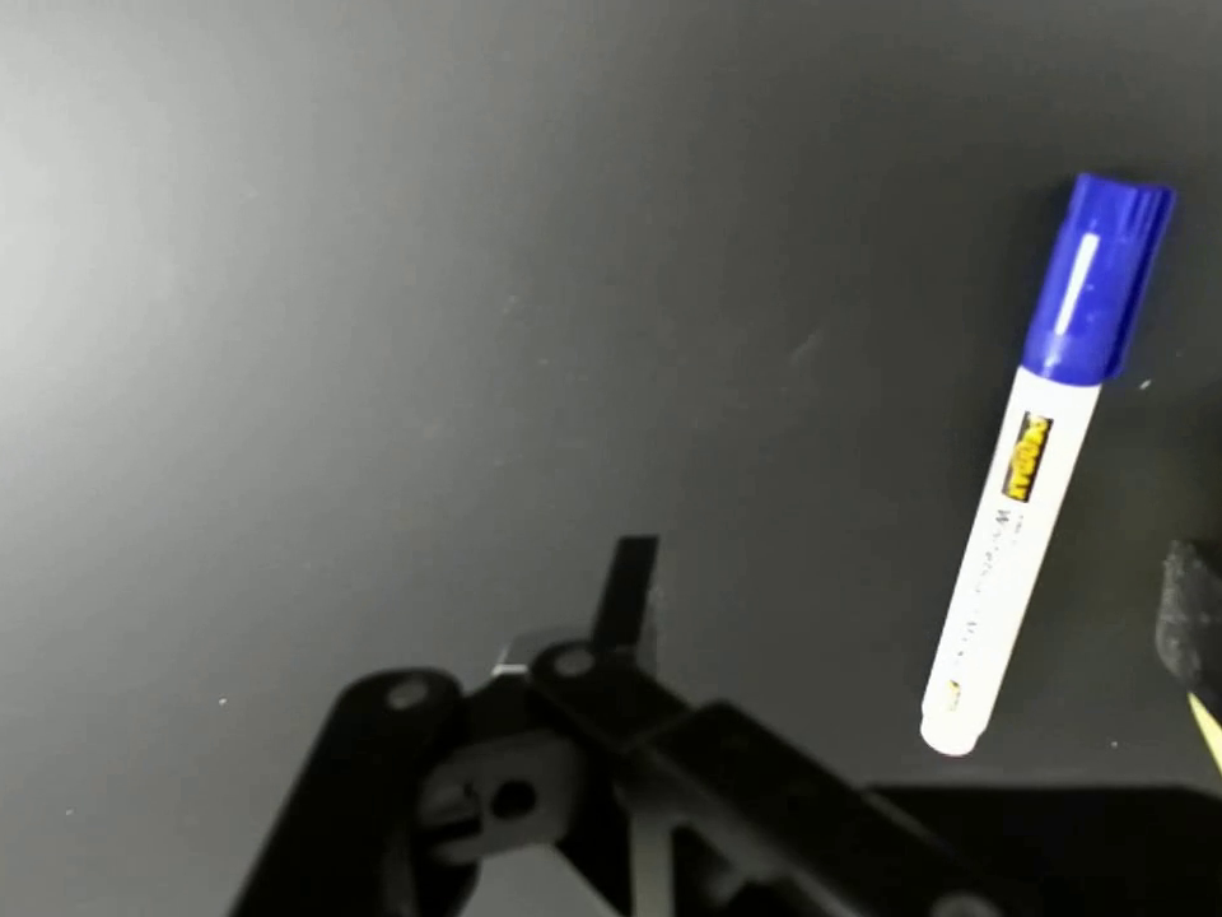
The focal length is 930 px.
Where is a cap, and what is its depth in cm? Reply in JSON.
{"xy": [1080, 333], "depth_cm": 17.3}
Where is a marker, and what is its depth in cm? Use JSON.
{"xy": [1120, 212], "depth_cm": 16.4}
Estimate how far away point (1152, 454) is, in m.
0.199
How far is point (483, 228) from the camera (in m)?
0.187
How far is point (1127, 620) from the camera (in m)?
0.217
